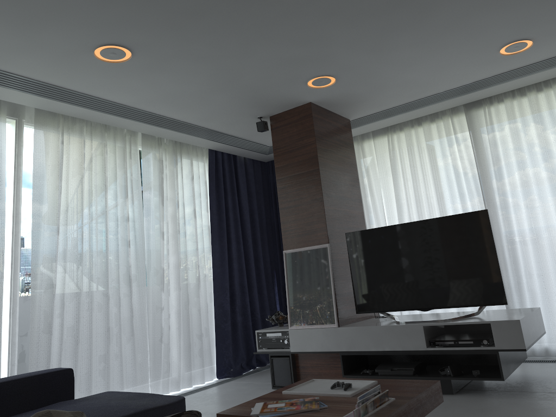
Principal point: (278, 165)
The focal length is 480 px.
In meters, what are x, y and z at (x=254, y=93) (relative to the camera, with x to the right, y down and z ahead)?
(-0.21, -0.64, 4.22)

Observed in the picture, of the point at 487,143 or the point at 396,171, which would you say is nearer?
the point at 487,143

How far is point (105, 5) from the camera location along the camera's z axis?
2764 mm

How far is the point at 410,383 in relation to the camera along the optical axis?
2435 millimetres

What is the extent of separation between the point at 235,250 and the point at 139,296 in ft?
4.85

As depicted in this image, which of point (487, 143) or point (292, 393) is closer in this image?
point (292, 393)

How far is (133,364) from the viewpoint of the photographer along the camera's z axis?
428 centimetres

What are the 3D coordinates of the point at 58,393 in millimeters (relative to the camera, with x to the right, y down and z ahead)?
(-1440, 1492, 3144)

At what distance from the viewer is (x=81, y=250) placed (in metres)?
4.10

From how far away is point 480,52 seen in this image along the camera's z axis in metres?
3.90

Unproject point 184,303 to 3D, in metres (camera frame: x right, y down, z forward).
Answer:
(-0.97, 1.42, 4.95)

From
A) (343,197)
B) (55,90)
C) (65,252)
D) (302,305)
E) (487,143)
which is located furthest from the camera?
(487,143)

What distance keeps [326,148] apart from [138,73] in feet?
6.19

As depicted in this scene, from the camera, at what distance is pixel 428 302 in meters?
3.81

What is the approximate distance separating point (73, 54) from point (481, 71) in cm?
337

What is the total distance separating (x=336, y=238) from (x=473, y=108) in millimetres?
2136

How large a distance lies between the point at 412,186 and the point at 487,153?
2.86ft

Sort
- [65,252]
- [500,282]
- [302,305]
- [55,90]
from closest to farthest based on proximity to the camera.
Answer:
[500,282] < [55,90] < [65,252] < [302,305]

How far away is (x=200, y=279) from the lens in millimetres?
5132

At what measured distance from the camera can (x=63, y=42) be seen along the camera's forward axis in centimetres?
311

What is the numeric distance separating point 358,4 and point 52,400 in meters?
3.21

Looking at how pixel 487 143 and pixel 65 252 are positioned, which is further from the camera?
pixel 487 143

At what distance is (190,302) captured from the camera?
505 centimetres
